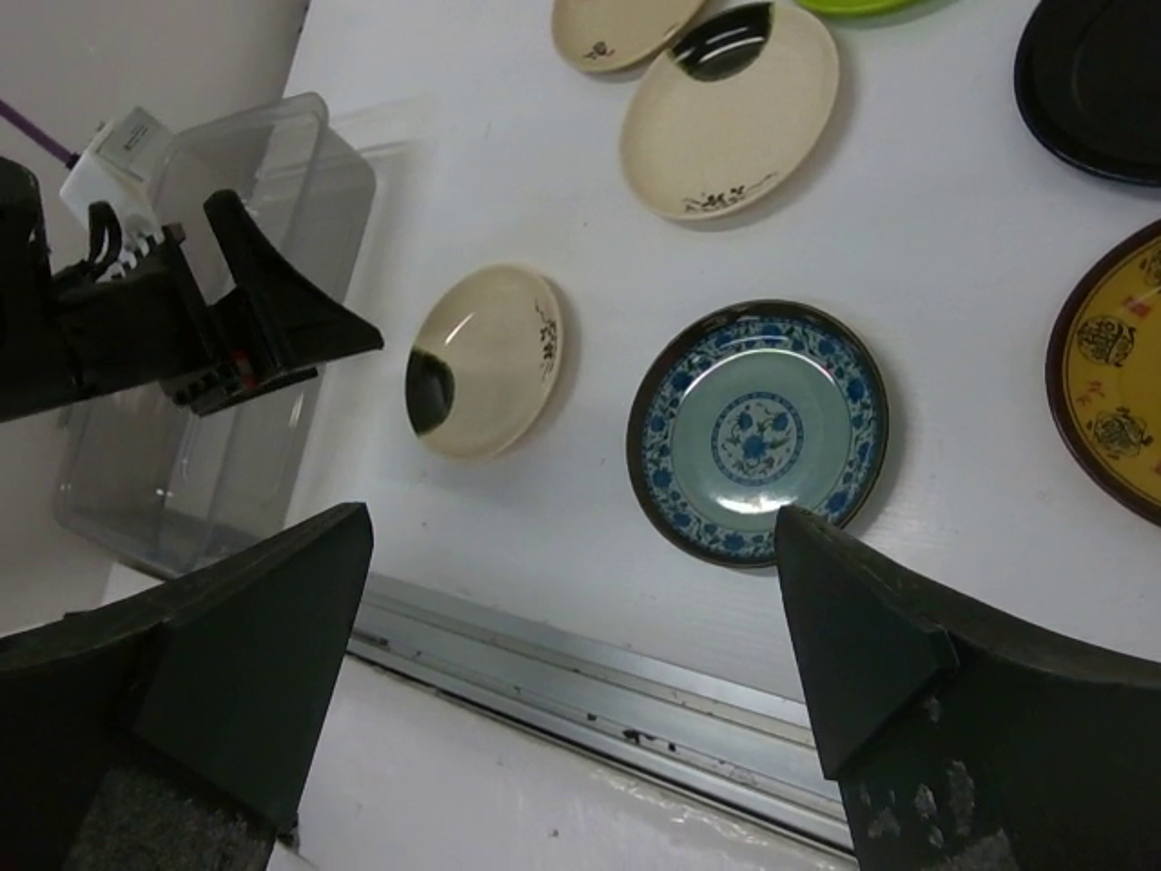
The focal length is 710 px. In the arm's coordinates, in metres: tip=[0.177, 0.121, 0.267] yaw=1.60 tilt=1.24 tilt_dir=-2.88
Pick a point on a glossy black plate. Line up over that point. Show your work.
Glossy black plate: at (1091, 53)
Where the gripper would land: (880, 594)
Offset right in the image ≈ 0.129 m
Offset up in the image ≈ 0.252 m
Image right, in the arm's axes = (cos(yaw), sin(yaw)) = (cos(1.60), sin(1.60)) = (-0.029, 1.000)
Image up, in the arm's axes = (-sin(yaw), cos(yaw)) = (-1.000, -0.029)
Move = offset right × image right + offset up × image up = 0.129 × (-0.029, 1.000) + 0.252 × (-1.000, -0.029) = (-0.256, 0.122) m
Goal = tip + move = (0.177, 0.121) + (-0.256, 0.122) = (-0.079, 0.243) m
Distance to move = √((-0.256)² + 0.122²) = 0.284 m
Lined up before moving (within 0.02 m)? 0.284 ≥ 0.02, so no
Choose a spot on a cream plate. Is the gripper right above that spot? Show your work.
Cream plate: at (485, 352)
Where the gripper would land: (880, 594)
Offset right in the image ≈ -0.268 m
Offset up in the image ≈ 0.190 m
Image right, in the arm's axes = (cos(yaw), sin(yaw)) = (cos(1.60), sin(1.60)) = (-0.029, 1.000)
Image up, in the arm's axes = (-sin(yaw), cos(yaw)) = (-1.000, -0.029)
Move = offset right × image right + offset up × image up = -0.268 × (-0.029, 1.000) + 0.190 × (-1.000, -0.029) = (-0.182, -0.274) m
Goal = tip + move = (0.177, 0.121) + (-0.182, -0.274) = (-0.005, -0.153) m
Distance to move = √((-0.182)² + (-0.274)²) = 0.329 m
Lined up (within 0.02 m)? 0.329 ≥ 0.02, so no
